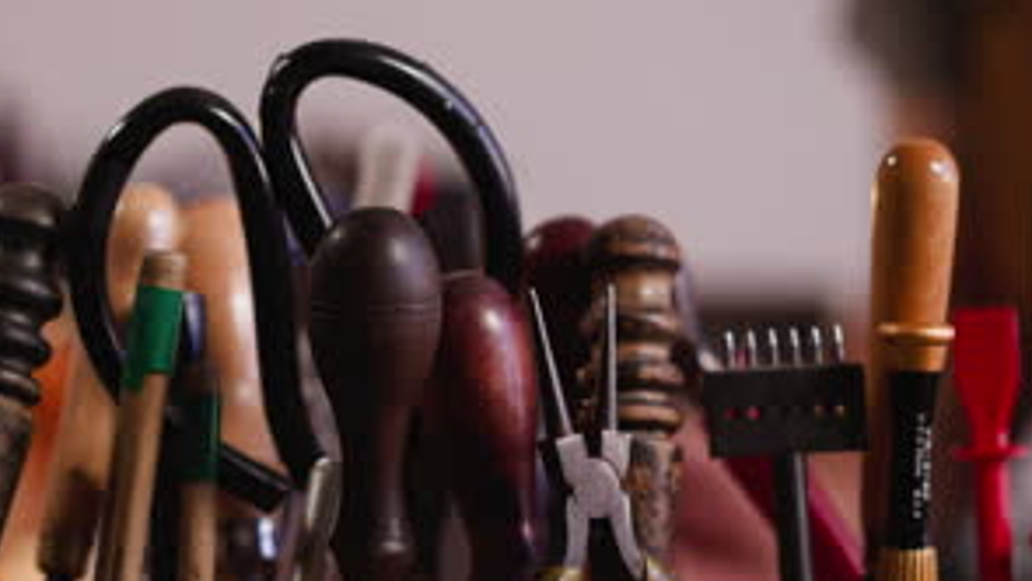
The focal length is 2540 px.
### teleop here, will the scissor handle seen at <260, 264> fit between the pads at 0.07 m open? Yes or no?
yes

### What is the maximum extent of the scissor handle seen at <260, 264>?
about 0.090 m

